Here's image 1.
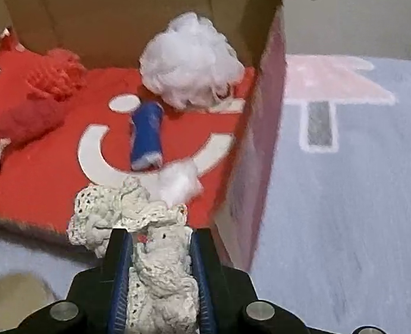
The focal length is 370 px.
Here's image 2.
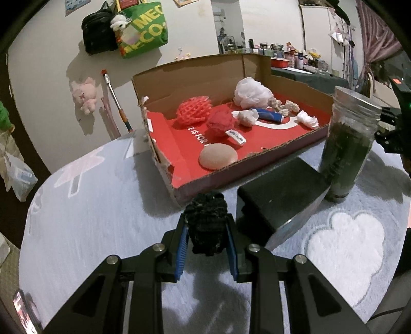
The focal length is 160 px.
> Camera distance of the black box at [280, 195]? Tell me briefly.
The depth is 96 mm.
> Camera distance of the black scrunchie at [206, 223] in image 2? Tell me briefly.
Estimated at 99 mm.
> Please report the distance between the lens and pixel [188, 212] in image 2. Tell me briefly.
Close to 107 mm.
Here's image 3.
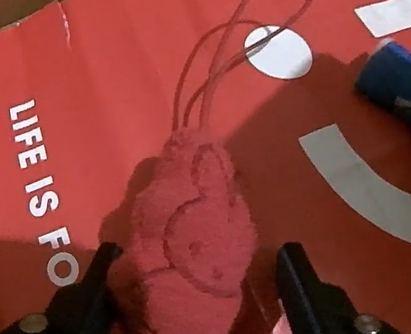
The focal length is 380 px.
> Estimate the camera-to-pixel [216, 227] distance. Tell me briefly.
Around 107 mm.
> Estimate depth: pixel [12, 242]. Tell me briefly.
Somewhere near 135 mm.
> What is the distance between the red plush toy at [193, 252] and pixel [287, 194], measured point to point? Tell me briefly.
Approximately 54 mm.
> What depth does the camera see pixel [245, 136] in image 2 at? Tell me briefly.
255 mm from the camera.
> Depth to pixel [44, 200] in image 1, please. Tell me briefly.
Roughly 268 mm.
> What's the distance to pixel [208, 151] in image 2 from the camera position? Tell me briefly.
Maybe 221 mm.
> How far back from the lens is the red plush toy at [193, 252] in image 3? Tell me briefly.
I'd estimate 102 mm.
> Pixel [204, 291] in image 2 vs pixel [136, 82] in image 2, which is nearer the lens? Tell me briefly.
Closer: pixel [204, 291] in image 2
